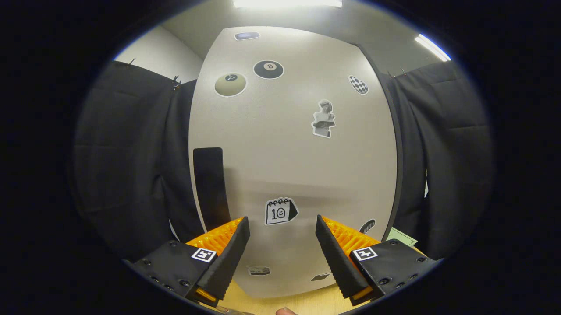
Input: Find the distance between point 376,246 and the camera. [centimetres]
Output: 6.4
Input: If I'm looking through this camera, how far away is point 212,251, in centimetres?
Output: 6.9
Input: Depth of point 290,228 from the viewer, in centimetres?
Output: 16.6
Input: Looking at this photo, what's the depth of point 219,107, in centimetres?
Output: 14.3
